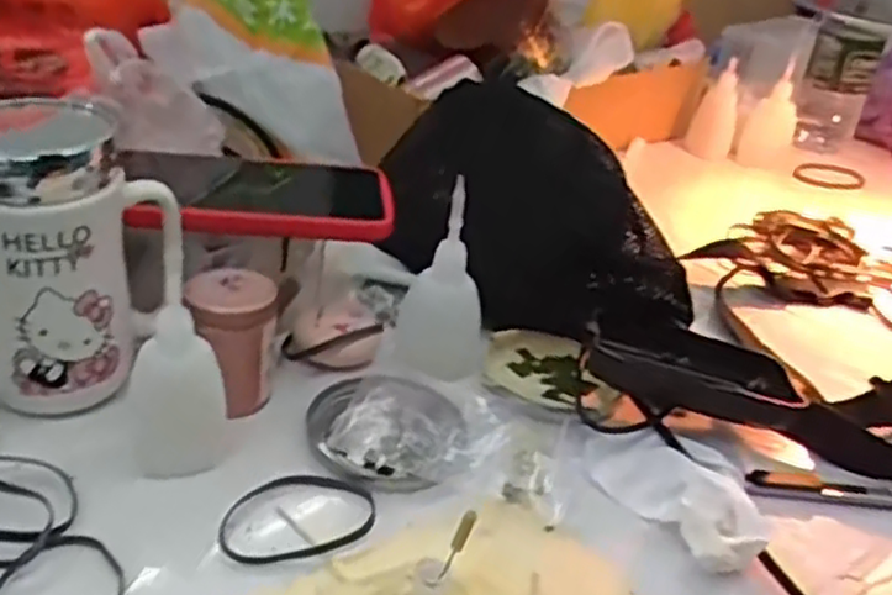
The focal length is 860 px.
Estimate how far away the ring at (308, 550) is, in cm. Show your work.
Edge pixels: (217, 530), (375, 505)
Actual size ~ 7.1 cm
Size in the image = sqrt((375 - 217)**2 + (530 - 505)**2) = 160 px
Distance from the camera = focal length * actual size / size in the image = 860 * 7.1 / 160 = 38.2 cm
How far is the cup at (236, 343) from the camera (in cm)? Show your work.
Edge pixels: (208, 270), (262, 408)
Actual size ~ 7.5 cm
Size in the image = sqrt((262 - 208)**2 + (408 - 270)**2) = 148 px
Distance from the camera = focal length * actual size / size in the image = 860 * 7.5 / 148 = 43.6 cm
